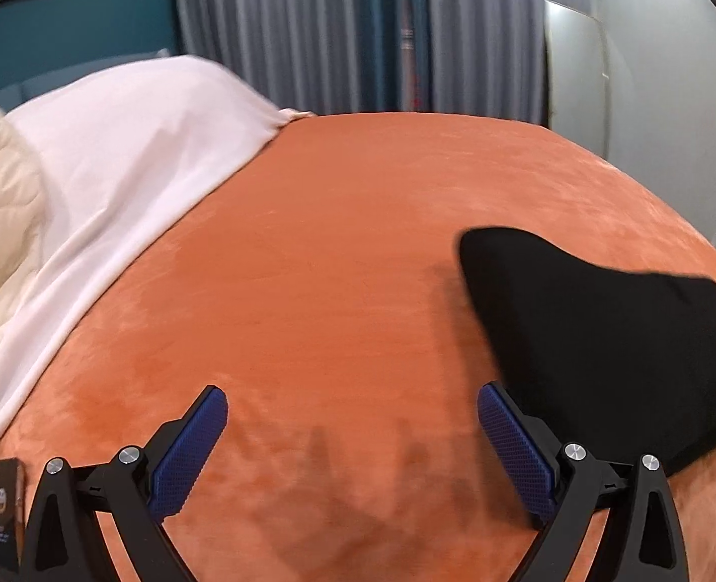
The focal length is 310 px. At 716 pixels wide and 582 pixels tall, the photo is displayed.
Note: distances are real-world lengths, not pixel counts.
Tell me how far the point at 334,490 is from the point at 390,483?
32 millimetres

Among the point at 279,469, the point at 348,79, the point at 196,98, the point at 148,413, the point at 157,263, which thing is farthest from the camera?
the point at 348,79

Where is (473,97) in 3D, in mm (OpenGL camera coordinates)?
(715, 1188, -1559)

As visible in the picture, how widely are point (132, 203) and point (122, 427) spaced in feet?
1.461

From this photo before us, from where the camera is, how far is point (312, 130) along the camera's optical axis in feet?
3.416

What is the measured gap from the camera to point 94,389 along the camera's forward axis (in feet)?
0.708

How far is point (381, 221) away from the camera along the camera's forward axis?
1.360 feet

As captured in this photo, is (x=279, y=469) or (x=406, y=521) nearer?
(x=406, y=521)

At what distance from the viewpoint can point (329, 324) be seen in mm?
263

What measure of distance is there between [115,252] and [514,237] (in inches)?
22.12

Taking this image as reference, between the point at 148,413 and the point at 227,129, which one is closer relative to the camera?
the point at 148,413

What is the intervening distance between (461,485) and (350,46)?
2084 mm

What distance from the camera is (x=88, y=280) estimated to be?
0.349 m

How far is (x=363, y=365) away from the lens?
0.226 metres

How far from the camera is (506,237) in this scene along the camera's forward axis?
0.246 meters

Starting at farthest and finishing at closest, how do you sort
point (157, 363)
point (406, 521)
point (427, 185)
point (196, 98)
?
point (196, 98) → point (427, 185) → point (157, 363) → point (406, 521)

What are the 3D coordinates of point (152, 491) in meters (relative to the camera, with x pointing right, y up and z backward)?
(-0.052, -0.051, -0.054)

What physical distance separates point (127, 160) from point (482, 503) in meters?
0.698

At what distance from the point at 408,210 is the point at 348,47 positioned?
5.682 feet

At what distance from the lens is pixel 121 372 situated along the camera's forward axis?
9.13 inches

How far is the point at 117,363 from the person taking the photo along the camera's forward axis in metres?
0.241

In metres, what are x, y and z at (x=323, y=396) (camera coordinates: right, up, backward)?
(-0.023, -0.072, -0.205)

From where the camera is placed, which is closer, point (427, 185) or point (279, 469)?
point (279, 469)
